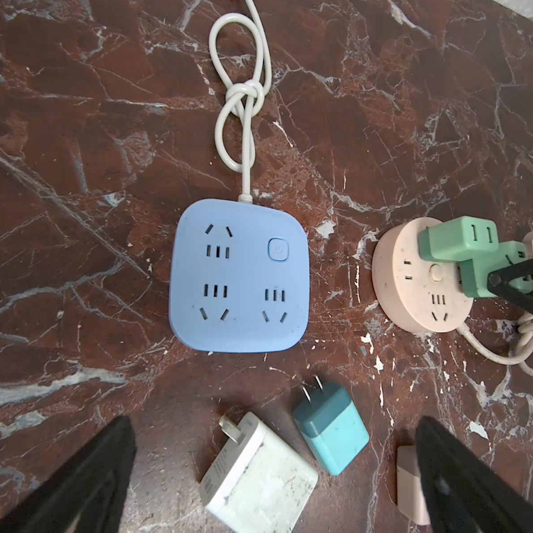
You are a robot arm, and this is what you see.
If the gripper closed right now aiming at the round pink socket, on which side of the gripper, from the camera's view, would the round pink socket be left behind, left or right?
right
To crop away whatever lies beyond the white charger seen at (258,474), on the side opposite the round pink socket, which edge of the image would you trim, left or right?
left
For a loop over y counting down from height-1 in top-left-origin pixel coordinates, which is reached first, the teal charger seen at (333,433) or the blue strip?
the teal charger
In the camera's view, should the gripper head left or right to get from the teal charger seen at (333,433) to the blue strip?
left
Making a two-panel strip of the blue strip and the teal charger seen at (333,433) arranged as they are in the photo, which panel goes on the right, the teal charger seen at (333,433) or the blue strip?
the teal charger
